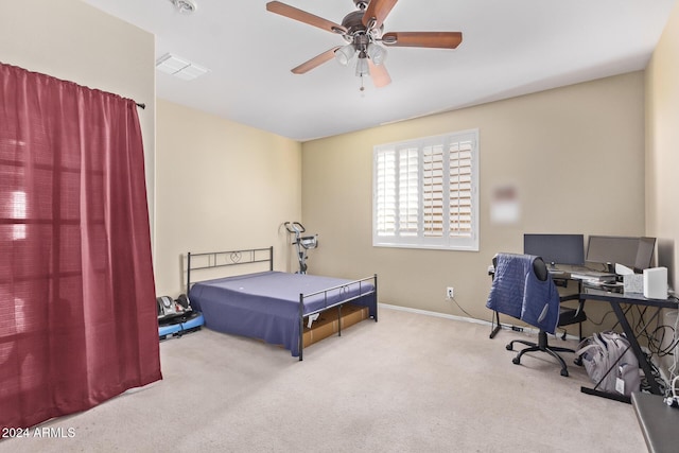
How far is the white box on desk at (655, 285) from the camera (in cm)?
222.7
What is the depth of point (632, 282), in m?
2.37
